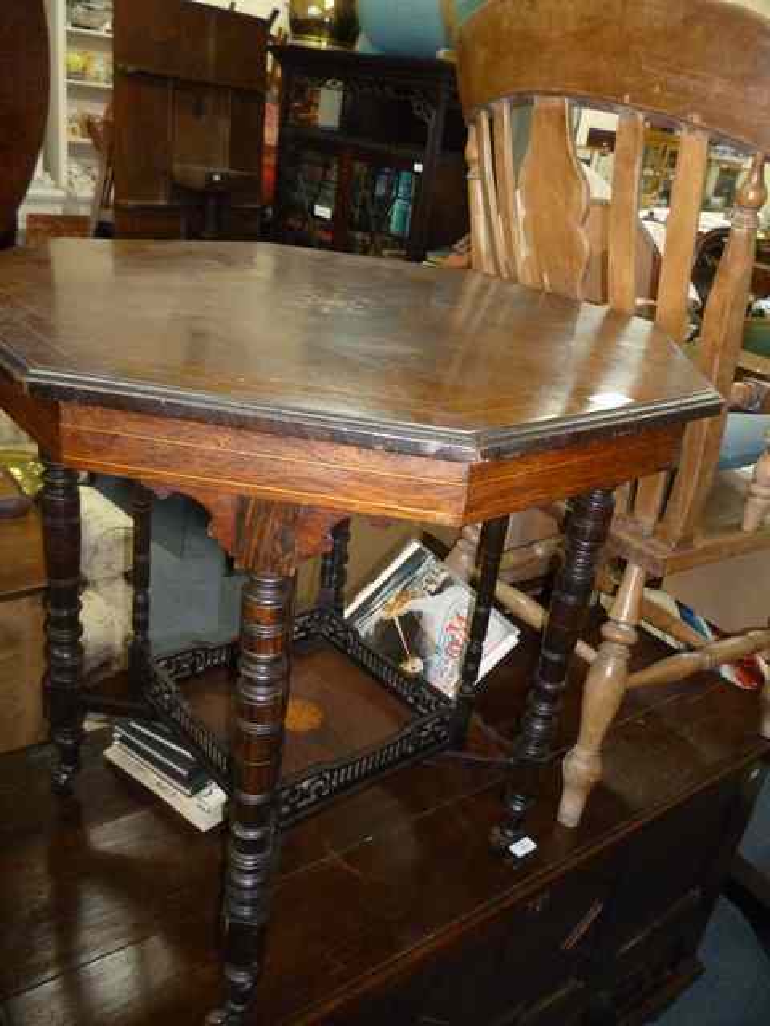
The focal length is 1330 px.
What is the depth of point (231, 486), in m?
1.237
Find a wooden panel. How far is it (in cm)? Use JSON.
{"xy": [262, 465], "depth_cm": 122.2}
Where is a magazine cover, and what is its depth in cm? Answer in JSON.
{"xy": [425, 619], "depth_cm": 201.0}
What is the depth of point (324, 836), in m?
1.774
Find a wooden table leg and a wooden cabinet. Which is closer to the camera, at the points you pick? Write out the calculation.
Wooden table leg: at (255, 749), depth ≈ 134.4 cm
Wooden cabinet: at (591, 930), depth ≈ 186.3 cm
Compare the depths: 134.4 < 186.3
Answer: wooden table leg
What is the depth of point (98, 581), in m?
2.331
